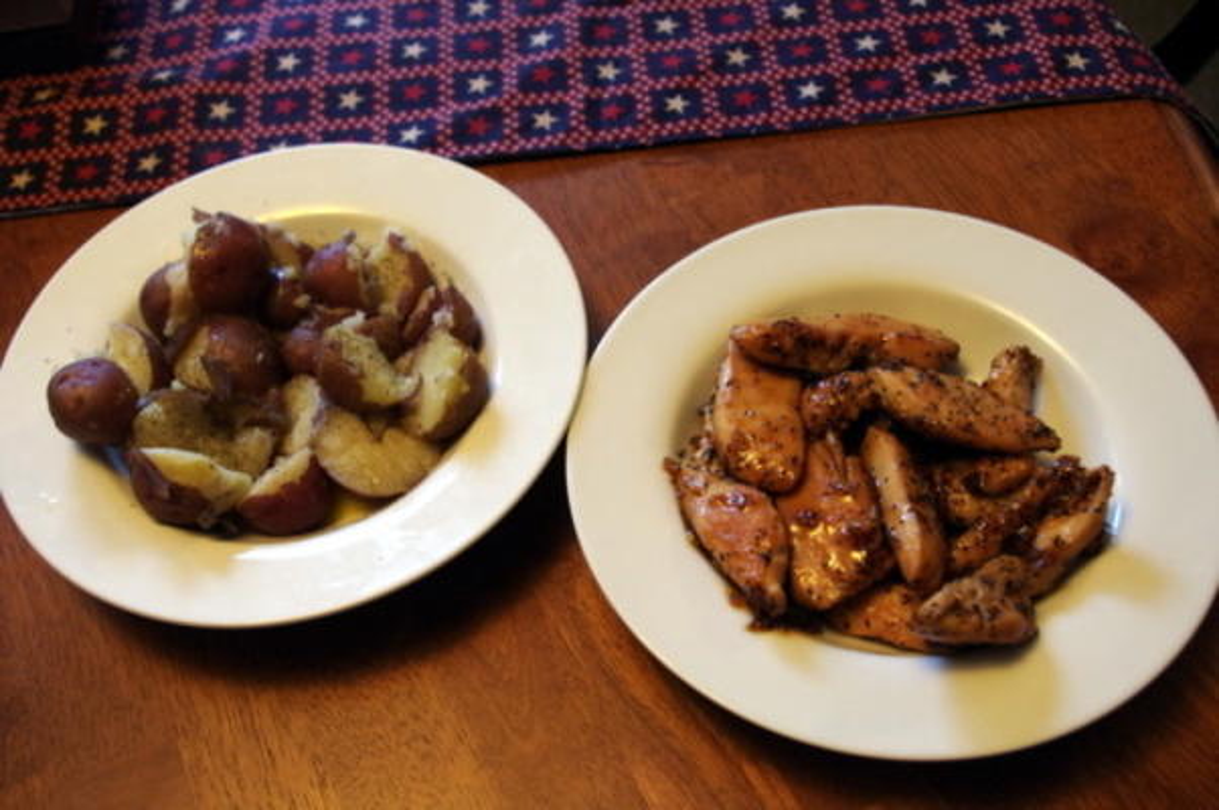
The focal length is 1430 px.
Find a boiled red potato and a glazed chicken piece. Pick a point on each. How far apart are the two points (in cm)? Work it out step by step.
Boiled red potato: pixel (203, 430), depth ~ 56.5 cm
Glazed chicken piece: pixel (845, 343), depth ~ 56.8 cm
Gap in the image plane ~ 25.6 cm
Depth gap = 56.8 - 56.5 = 0.3 cm
Distance = sqrt(gap in the image plane**2 + depth gap**2) = sqrt(25.6**2 + 0.3**2) = 25.6 cm
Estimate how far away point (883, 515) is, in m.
0.53
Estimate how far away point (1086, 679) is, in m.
0.49
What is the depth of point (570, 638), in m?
0.55
